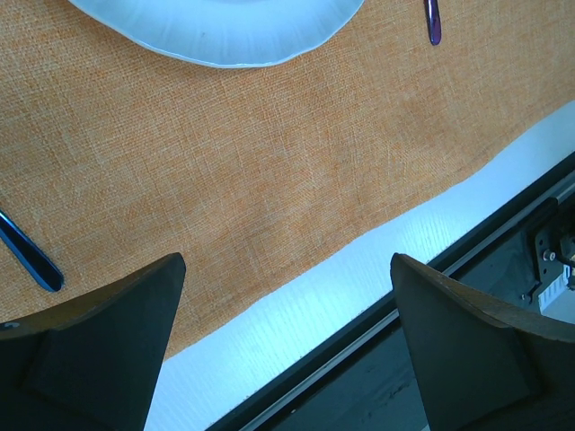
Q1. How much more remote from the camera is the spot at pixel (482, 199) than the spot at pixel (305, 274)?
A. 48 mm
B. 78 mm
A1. B. 78 mm

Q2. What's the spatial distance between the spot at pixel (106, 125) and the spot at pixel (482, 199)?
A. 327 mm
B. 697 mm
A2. A. 327 mm

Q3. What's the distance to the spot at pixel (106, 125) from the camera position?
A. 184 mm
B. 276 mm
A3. A. 184 mm

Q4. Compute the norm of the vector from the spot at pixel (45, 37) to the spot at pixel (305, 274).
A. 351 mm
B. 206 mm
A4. B. 206 mm

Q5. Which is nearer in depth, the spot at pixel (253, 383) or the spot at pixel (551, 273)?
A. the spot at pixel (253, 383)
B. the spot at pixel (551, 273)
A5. A. the spot at pixel (253, 383)

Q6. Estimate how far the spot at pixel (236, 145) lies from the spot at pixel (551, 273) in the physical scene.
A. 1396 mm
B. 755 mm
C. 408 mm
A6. C. 408 mm

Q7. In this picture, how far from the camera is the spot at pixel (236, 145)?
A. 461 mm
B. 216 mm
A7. B. 216 mm

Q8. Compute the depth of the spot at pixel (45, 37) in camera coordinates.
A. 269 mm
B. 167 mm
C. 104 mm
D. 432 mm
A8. B. 167 mm

